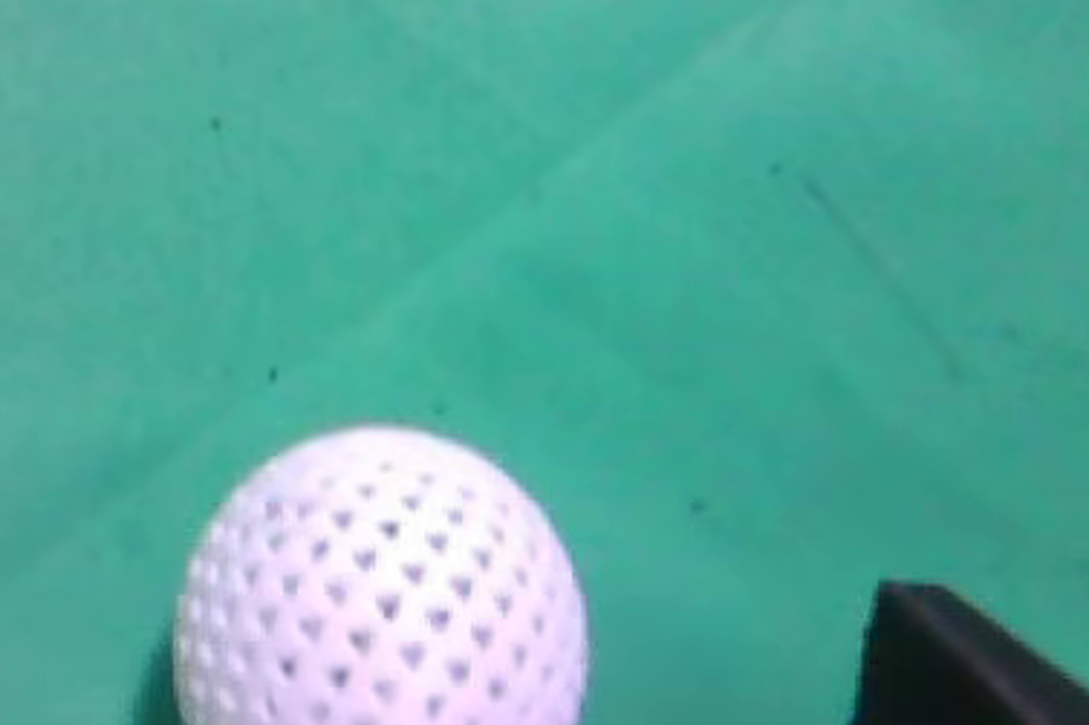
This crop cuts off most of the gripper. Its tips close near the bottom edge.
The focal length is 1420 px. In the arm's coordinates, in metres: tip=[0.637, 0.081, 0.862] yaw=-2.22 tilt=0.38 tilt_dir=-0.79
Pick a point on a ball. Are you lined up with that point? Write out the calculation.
Ball: at (379, 645)
Spot straight below the gripper: (394, 675)
Gap right in the picture ≈ -0.001 m
Gap up in the picture ≈ 0.003 m
Picture right, in the arm's axes = (cos(yaw), sin(yaw)) = (cos(-2.22), sin(-2.22)) = (-0.605, -0.797)
Picture up, in the arm's axes = (-sin(yaw), cos(yaw)) = (0.797, -0.605)
Move = gap right × picture right + gap up × picture up = -0.001 × (-0.605, -0.797) + 0.003 × (0.797, -0.605) = (0.003, -0.001) m
Goal = tip + move = (0.637, 0.081) + (0.003, -0.001) = (0.640, 0.080) m
Length of the move = √(0.003² + (-0.001)²) = 0.003 m
Lined up (within 0.02 m)? 0.003 < 0.02, so yes
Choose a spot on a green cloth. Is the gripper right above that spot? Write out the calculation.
Green cloth: at (18, 96)
Spot straight below the gripper: (394, 675)
Gap right in the picture ≈ -0.041 m
Gap up in the picture ≈ 0.057 m
Picture right, in the arm's axes = (cos(yaw), sin(yaw)) = (cos(-2.22), sin(-2.22)) = (-0.605, -0.797)
Picture up, in the arm's axes = (-sin(yaw), cos(yaw)) = (0.797, -0.605)
Move = gap right × picture right + gap up × picture up = -0.041 × (-0.605, -0.797) + 0.057 × (0.797, -0.605) = (0.070, -0.002) m
Goal = tip + move = (0.637, 0.081) + (0.070, -0.002) = (0.707, 0.079) m
Length of the move = √(0.070² + (-0.002)²) = 0.070 m
Lined up (within 0.02 m)? 0.070 ≥ 0.02, so no
